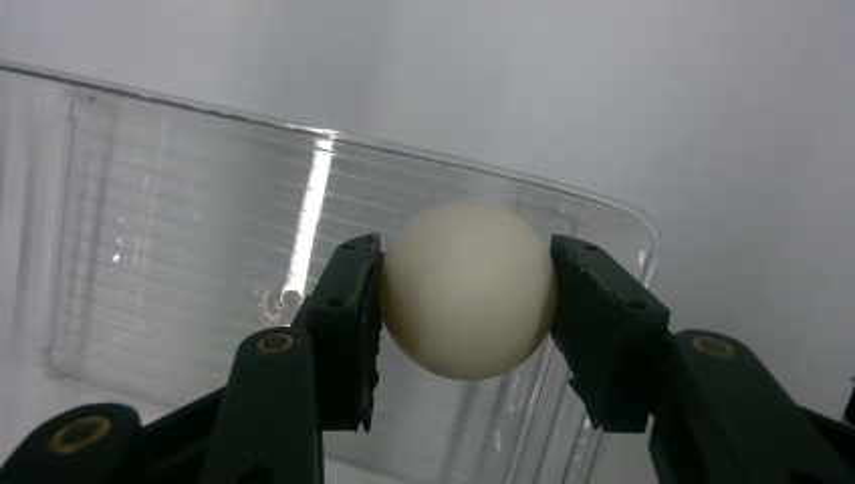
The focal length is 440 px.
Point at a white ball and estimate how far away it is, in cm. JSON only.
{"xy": [468, 291], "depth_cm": 7.9}
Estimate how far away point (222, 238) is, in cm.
21.8
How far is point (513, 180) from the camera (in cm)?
19.9
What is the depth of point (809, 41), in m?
0.176
